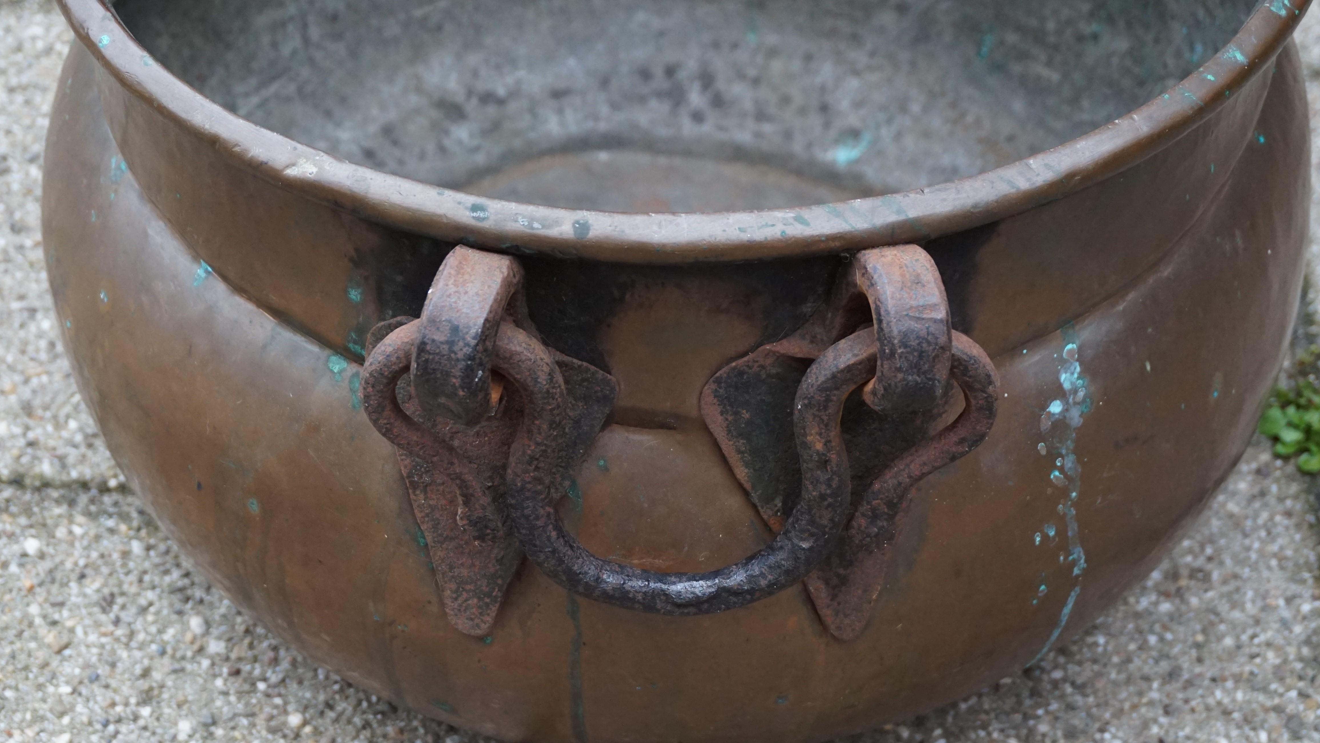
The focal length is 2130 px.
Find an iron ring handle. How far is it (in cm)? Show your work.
Position in the image: (794, 534)
Edges: (511, 516), (984, 432)
Apparent size = √((984 − 511)² + (516 − 432)²) = 480 px
Real size ≈ 12.6 cm
Distance from the camera = focal length × real size ÷ apparent size = 2130 × 12.6 ÷ 480 = 55.9 cm
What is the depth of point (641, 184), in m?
0.944
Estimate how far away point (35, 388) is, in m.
0.842
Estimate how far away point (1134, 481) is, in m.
0.625
